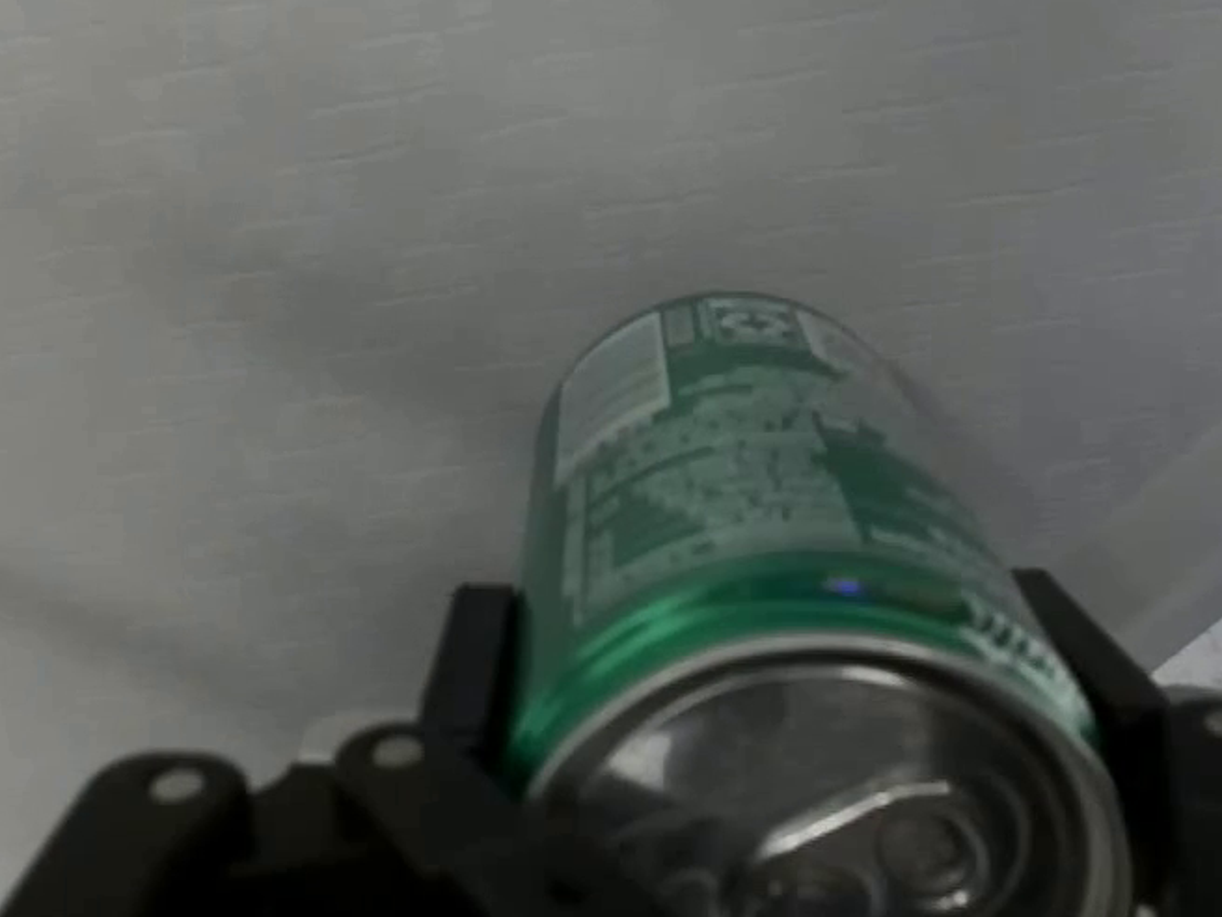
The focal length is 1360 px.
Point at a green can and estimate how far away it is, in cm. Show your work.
Position in the image: (811, 733)
Edge pixels: (524, 642), (1028, 613)
Span in pixels = sqrt((1028 - 524)^2 + (642 - 613)^2) = 505 px
Physical span: about 5.0 cm
Depth = focal length * physical span / span in pixels = 1360 * 5.0 / 505 = 13.5 cm
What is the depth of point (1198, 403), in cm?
23.2
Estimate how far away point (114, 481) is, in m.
0.24
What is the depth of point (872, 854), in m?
0.13
